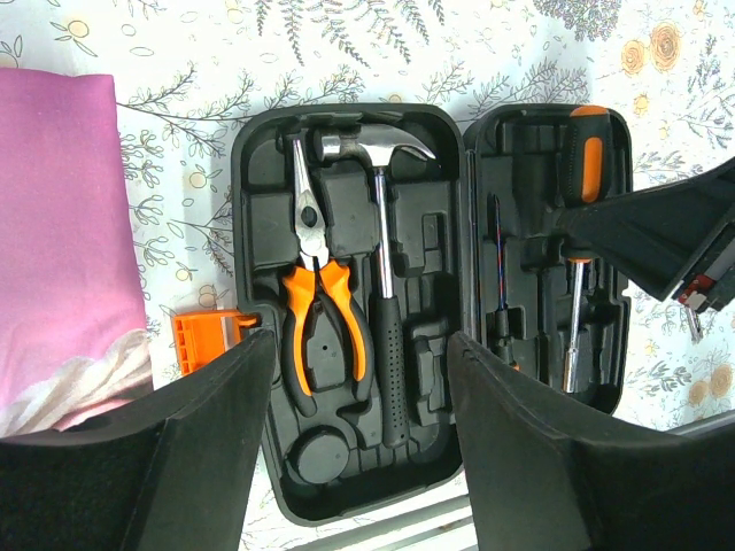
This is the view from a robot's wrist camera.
[request] For an observer opposite the camera and looking at it, does the hammer at (371, 144) appear to the right of the black-and-orange screwdriver at (588, 155)?
[A] no
[B] yes
[reply] B
[request] In which direction, leftward or rightward from the camera, would a sideways sweep of the hammer at (371, 144) bring it into contact with the black-and-orange screwdriver at (588, 155)?
[A] rightward
[B] leftward
[reply] A
